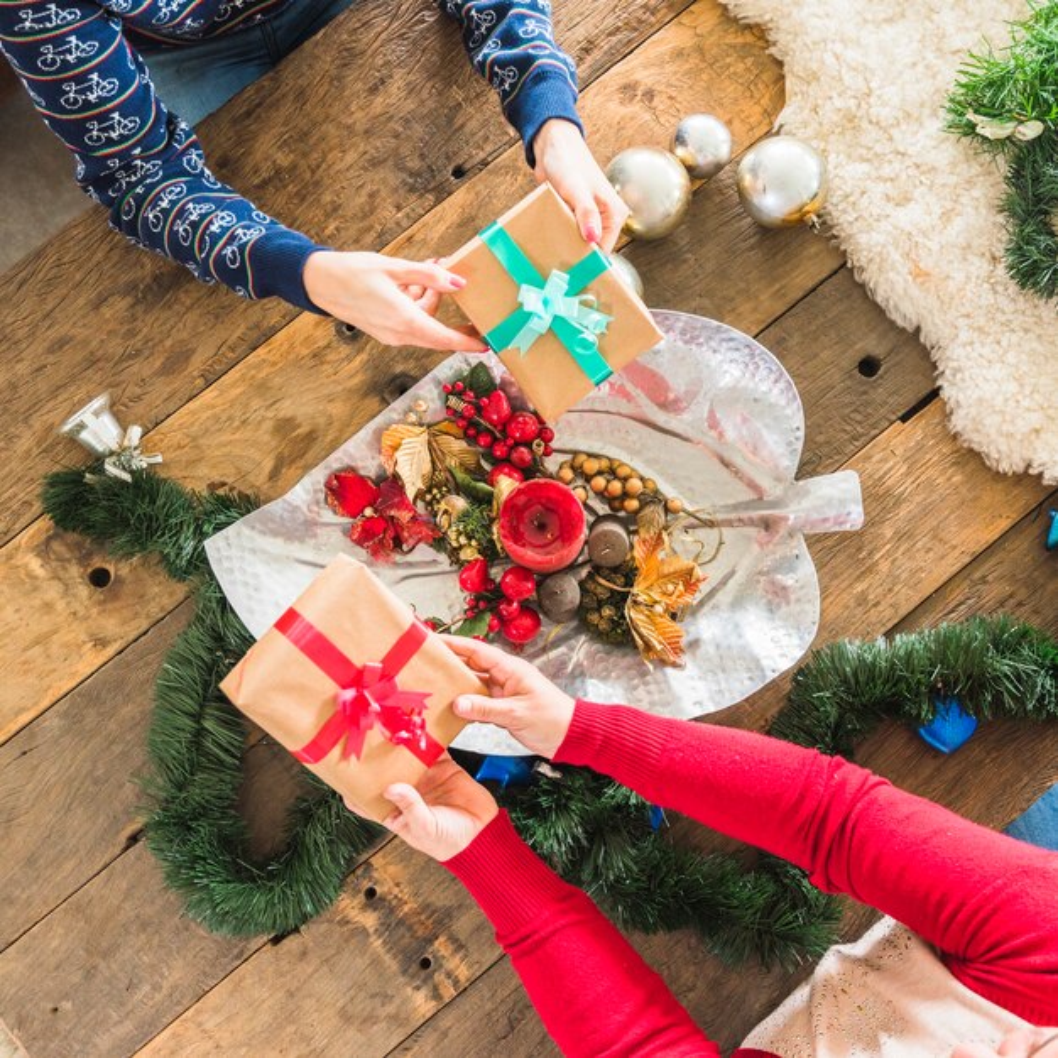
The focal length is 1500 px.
How far would I have to move to get from the green ribbon near x=551, y=306 to the silver serving platter near x=693, y=458 in a straight line? 0.9 feet.
depth from camera for the silver serving platter 4.8 feet.
Is it the case that the point at x=354, y=173 is closer to the camera than the red ribbon near x=364, y=695? Write 1 for yes and 0 for no. 0
Work out how far the red sweater sleeve near x=573, y=957 is from the camera's viewpoint. 4.2 feet.
